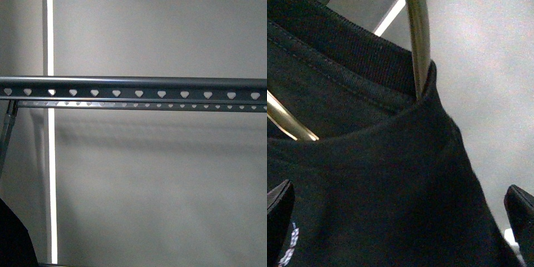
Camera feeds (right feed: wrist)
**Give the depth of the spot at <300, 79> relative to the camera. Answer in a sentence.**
The spot at <300, 79> appears at a camera distance of 114 mm.

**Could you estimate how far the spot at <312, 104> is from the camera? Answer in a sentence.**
The camera sees the spot at <312, 104> at a depth of 120 mm.

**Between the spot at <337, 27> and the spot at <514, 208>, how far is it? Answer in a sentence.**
The segment joining the spot at <514, 208> and the spot at <337, 27> has a length of 98 mm.

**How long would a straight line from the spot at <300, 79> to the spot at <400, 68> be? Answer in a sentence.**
Between the spot at <300, 79> and the spot at <400, 68>, the distance is 46 mm.

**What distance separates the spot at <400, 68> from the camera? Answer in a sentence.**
In this image, the depth of the spot at <400, 68> is roughly 103 mm.

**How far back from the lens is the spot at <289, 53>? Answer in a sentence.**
Along the camera's viewing axis, the spot at <289, 53> is 111 mm out.

